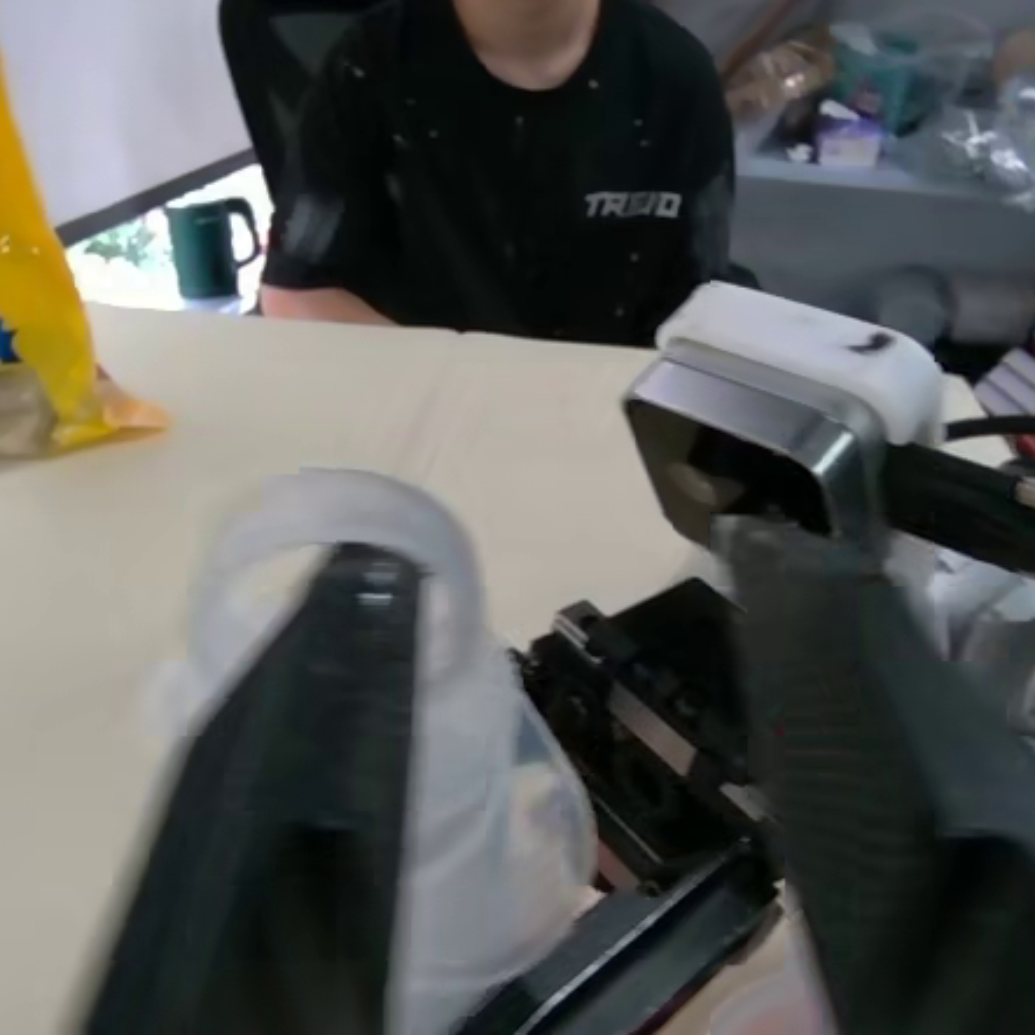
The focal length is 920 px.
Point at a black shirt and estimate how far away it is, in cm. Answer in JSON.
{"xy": [452, 195], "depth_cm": 89.4}
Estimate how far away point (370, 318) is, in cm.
91.2
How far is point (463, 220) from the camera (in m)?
0.91
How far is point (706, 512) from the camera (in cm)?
16.1
